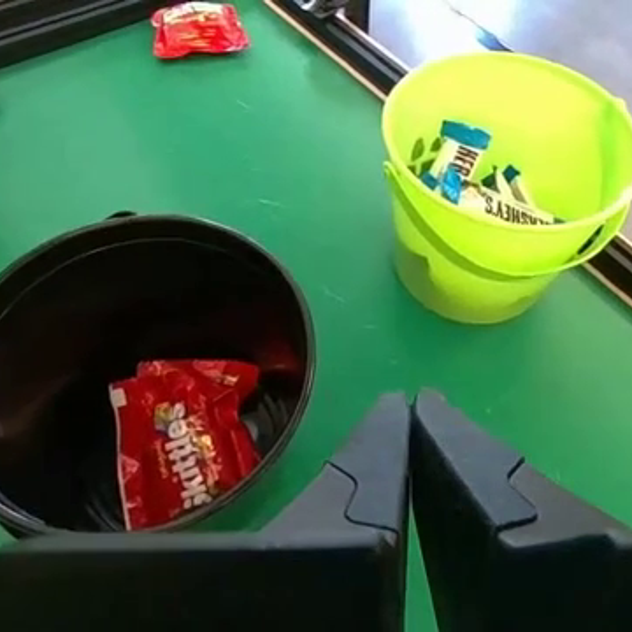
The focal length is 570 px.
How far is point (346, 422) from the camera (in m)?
0.340
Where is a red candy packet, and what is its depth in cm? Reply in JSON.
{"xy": [199, 27], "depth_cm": 52.3}
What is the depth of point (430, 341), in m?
0.374
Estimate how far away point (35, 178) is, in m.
0.429
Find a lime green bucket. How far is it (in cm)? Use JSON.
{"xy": [480, 264], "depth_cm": 30.5}
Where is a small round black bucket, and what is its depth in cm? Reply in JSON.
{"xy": [148, 288], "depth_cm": 29.6}
